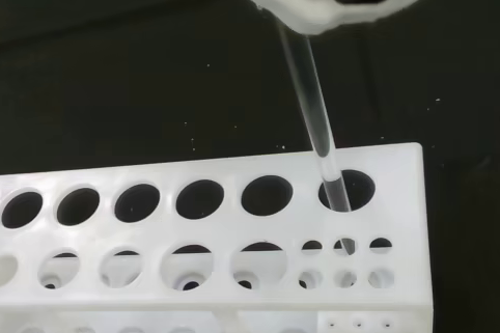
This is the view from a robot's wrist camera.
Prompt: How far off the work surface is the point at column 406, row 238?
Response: 3.6 in.

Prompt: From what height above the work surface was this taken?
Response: 11.9 in.

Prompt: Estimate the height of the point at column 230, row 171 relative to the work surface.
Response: 3.6 in.

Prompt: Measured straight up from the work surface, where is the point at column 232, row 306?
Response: 3.6 in.

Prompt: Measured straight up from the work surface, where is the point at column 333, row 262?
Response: 3.6 in.

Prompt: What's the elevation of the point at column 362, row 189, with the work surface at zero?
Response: 3.1 in.

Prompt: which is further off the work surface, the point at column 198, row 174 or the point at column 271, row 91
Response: The point at column 198, row 174.

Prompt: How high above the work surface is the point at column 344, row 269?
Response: 3.6 in.

